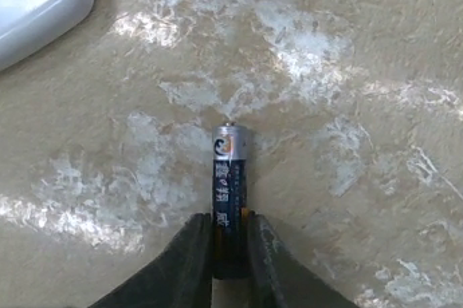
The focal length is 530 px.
Length of the thin dark battery (longest side) (cm)? Digits only.
4.3
For this image, determine the depth of the thin dark battery. (in cm) Digits only.
14.6
